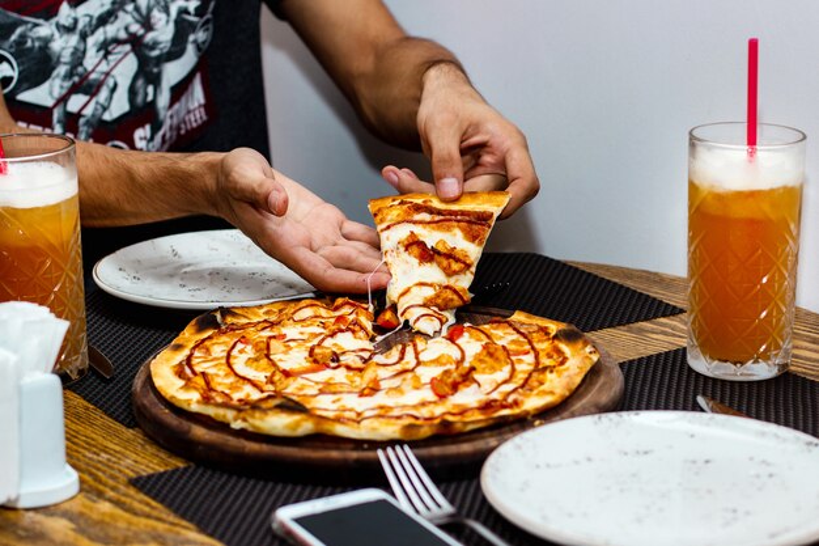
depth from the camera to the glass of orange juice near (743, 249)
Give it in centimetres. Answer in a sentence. From the lens, the glass of orange juice near (743, 249) is about 115.9 centimetres away.
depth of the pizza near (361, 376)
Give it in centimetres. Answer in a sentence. From the lens, the pizza near (361, 376) is about 112.5 centimetres away.
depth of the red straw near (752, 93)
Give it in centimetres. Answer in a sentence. From the lens, the red straw near (752, 93) is about 114.2 centimetres away.
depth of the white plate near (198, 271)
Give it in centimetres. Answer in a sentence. From the lens, the white plate near (198, 271) is about 141.7 centimetres away.
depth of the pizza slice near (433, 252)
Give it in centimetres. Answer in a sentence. From the lens, the pizza slice near (433, 252) is about 130.3 centimetres away.
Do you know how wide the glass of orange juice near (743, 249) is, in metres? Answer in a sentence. Measured across, the glass of orange juice near (743, 249) comes to 0.070 metres.
